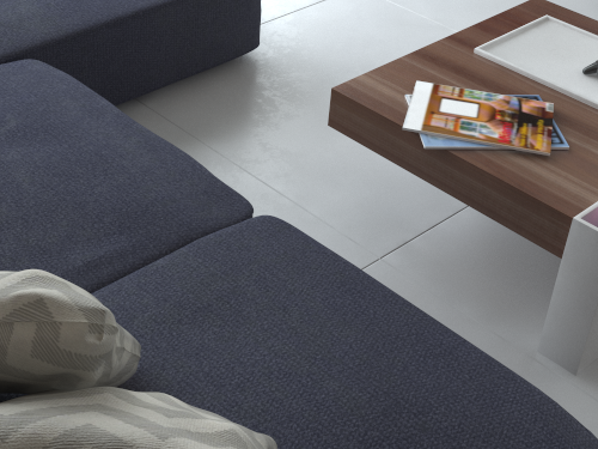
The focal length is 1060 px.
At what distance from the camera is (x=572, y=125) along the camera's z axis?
234cm

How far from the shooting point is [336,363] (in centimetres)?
172

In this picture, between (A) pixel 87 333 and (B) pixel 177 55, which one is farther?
(B) pixel 177 55

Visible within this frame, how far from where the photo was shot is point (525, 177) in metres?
2.16

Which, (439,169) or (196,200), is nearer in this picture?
(196,200)

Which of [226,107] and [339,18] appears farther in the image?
[339,18]

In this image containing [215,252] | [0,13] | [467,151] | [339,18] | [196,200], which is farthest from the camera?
[339,18]

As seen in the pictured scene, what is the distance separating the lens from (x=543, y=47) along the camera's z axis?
2627 millimetres

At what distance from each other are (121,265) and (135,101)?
1.14 metres

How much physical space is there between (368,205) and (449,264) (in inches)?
10.7

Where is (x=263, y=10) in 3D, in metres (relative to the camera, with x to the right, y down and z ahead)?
(-0.12, -0.71, 3.48)

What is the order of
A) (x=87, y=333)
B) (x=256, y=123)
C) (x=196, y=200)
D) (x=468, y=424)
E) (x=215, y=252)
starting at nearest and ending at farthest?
(x=87, y=333) → (x=468, y=424) → (x=215, y=252) → (x=196, y=200) → (x=256, y=123)

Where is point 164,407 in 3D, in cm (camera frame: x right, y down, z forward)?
(-17, 23, 133)

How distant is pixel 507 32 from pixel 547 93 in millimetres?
306

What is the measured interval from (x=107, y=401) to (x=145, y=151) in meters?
0.97

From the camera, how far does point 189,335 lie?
5.78 feet

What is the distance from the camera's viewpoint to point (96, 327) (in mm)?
1314

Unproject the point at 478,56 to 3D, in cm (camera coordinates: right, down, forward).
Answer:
(43, -40, 257)

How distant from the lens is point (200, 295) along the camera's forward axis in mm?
1848

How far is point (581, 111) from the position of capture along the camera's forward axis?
2393 mm

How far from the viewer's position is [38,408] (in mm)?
1255

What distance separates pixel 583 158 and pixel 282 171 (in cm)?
79

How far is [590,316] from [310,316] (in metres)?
0.62
